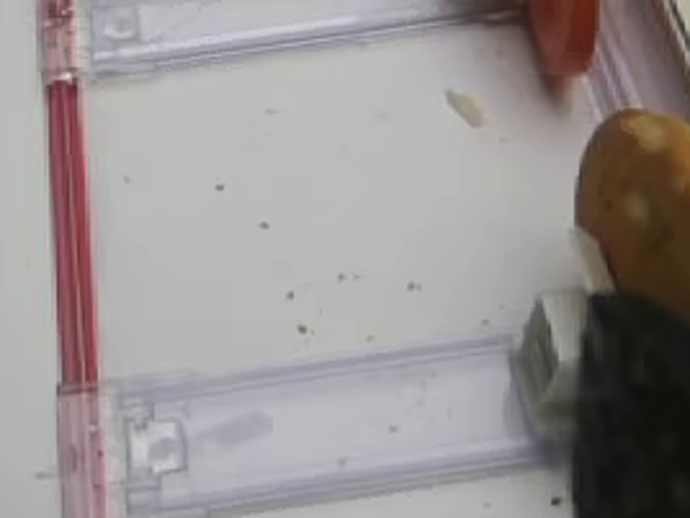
Q1. I need the actual distance from the spot at pixel 117,60 to the spot at pixel 83,9, not the on-screen one. Roughly is fine. Tell me briefly.
A1. Looks like 24 mm.

Q2. What distance is the spot at pixel 83,9 from the camera at? Roughly is fine. Tell me briefly.
A2. 401 mm or so.

Q3. If you measured straight from the spot at pixel 155,426 to the spot at pixel 29,94 with a ruler, what would you get? Roughly is fine. Tell me briefly.
A3. Around 116 mm.

Q4. i need the depth for the spot at pixel 410,130
Roughly is fine. Tell me briefly.
A4. Estimated at 382 mm.

Q5. Any idea how far the spot at pixel 410,130 is from the spot at pixel 158,369? Roughly is fine. Tell me briefly.
A5. Roughly 105 mm in a straight line.

Q6. Given the spot at pixel 315,472 and the spot at pixel 117,60, return the one farther from the camera. Tell me briefly.
A6. That's the spot at pixel 117,60.

Q7. depth of the spot at pixel 29,94
Roughly is fine. Tell me briefly.
A7. Maybe 387 mm.

Q8. Is the spot at pixel 155,426 less than 800 mm from the camera?
A8. yes

